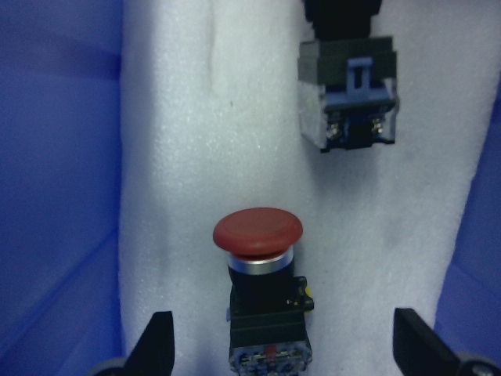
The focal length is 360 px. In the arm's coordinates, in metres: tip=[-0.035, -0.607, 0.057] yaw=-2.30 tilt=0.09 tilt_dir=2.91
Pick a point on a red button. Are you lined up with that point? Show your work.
Red button: pixel (256, 233)
Spot straight below the gripper: (280, 319)
Gap right in the image ~ -0.010 m
Gap up in the image ~ 0.040 m
Image right, in the arm's axes = (cos(yaw), sin(yaw)) = (cos(-2.30), sin(-2.30)) = (-0.666, -0.746)
Image up, in the arm's axes = (-sin(yaw), cos(yaw)) = (0.746, -0.666)
Move = gap right * image right + gap up * image up = -0.010 * (-0.666, -0.746) + 0.040 * (0.746, -0.666) = (0.037, -0.019) m
New position = tip + move = (-0.035, -0.607) + (0.037, -0.019) = (0.002, -0.626) m
Distance to move = sqrt(0.037**2 + (-0.019)**2) = 0.042 m
Lined up (within 0.02 m)? 0.042 >= 0.02, so no
